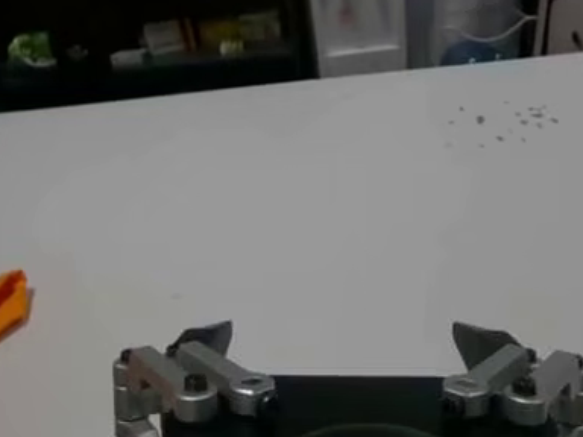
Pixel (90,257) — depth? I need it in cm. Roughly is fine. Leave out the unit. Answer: 42
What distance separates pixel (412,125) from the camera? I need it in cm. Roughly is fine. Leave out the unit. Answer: 51
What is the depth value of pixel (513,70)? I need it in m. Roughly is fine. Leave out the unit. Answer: 0.57
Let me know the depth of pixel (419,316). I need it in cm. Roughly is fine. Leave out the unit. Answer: 31
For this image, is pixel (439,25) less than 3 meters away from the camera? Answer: yes
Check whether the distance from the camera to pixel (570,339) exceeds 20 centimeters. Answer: yes
